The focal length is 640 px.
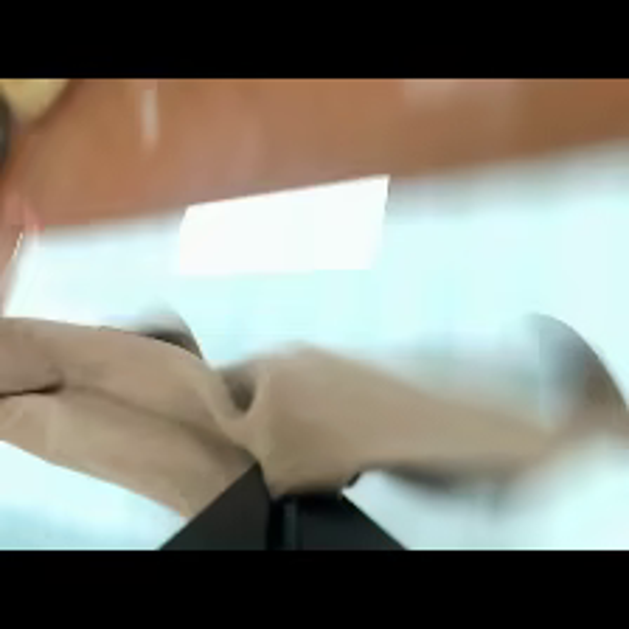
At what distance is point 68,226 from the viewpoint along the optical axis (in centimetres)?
95.7

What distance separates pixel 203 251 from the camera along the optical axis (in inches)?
30.60

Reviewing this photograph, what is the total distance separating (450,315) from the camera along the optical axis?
0.579 m

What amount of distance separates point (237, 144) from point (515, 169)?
341 mm

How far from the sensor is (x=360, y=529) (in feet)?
0.460

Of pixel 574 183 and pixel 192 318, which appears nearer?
pixel 574 183

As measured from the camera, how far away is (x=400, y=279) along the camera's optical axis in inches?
24.33

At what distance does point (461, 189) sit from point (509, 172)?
4.4cm

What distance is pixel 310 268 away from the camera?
681 millimetres

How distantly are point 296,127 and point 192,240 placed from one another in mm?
183

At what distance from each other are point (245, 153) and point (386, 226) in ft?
0.751

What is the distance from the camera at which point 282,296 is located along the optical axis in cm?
69.0

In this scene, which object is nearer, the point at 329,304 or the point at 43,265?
the point at 329,304

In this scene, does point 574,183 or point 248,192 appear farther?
point 248,192

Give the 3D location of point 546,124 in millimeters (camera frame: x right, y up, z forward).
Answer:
(243, 200, 575)

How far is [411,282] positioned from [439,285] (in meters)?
0.028

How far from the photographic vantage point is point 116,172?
93.7 centimetres

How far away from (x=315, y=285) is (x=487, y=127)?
221 millimetres

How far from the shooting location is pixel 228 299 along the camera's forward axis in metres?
0.731

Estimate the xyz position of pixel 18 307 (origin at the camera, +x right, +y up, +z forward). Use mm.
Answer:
(-375, 62, 947)

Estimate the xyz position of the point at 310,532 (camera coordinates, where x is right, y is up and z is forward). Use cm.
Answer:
(0.8, -4.0, 14.1)
